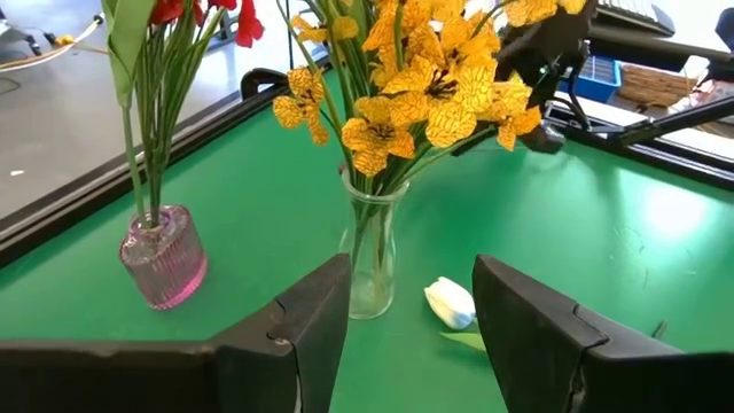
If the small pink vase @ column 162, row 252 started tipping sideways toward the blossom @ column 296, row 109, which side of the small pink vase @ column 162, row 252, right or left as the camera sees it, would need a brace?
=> Right
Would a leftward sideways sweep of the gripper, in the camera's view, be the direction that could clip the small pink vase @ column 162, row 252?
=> Yes
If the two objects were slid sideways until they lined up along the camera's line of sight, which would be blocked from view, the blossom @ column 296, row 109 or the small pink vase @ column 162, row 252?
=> The small pink vase
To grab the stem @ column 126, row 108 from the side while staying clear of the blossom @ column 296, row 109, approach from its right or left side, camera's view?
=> Left
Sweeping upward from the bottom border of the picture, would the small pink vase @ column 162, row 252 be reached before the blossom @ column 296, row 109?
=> Yes
